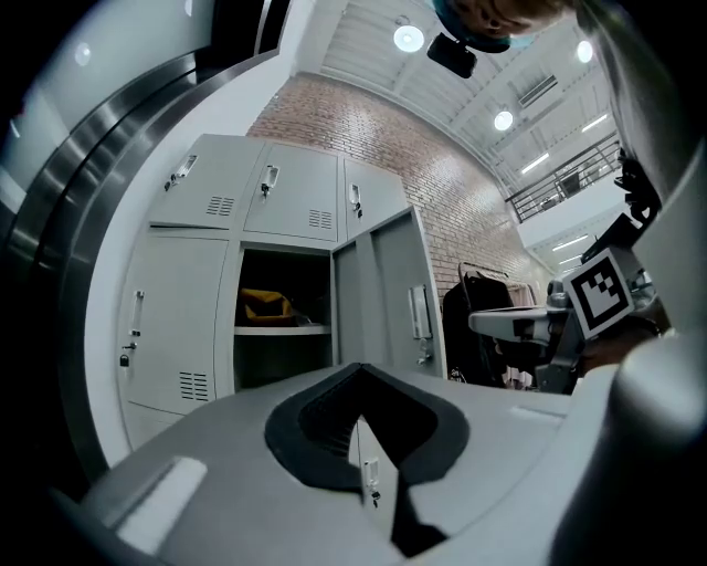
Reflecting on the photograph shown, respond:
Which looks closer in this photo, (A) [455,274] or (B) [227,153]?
(B) [227,153]

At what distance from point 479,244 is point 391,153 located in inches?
59.83

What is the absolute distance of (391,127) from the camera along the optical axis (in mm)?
1933

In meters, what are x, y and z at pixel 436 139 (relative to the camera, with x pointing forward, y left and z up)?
(2.585, -1.668, 2.828)

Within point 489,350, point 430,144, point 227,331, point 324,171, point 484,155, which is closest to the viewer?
point 227,331

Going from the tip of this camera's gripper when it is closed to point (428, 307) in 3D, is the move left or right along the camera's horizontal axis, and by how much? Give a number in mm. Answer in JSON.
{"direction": "right", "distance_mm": 108}

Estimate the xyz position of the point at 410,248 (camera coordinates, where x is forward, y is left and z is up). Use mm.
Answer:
(292, -102, 57)

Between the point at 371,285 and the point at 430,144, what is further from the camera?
the point at 430,144

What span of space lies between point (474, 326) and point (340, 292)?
30.4 centimetres

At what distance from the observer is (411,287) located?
278 millimetres

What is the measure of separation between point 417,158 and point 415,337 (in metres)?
2.403

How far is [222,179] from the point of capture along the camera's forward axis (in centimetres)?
38.5

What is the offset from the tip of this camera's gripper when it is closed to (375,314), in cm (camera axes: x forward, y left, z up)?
(20.9, -3.2, -1.6)

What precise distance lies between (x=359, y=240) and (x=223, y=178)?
18.43 inches

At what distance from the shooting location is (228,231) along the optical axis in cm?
36.1

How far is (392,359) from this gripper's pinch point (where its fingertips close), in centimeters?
20.2

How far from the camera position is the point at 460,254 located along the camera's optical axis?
1.478 m

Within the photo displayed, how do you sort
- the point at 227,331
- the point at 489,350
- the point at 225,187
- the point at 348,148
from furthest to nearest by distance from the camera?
the point at 348,148 → the point at 489,350 → the point at 225,187 → the point at 227,331

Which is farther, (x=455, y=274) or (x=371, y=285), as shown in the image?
(x=455, y=274)

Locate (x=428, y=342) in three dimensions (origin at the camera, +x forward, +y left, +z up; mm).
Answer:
(237, -114, -98)

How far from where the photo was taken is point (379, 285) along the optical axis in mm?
327

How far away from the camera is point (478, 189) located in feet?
8.210

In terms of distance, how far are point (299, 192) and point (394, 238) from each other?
0.357 meters

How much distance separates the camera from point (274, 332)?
1.121 feet

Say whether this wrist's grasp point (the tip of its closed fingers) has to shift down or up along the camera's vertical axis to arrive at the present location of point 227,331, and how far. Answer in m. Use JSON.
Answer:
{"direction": "down", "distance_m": 0.060}

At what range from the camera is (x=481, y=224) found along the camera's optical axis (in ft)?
6.416

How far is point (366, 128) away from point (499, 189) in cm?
448.7
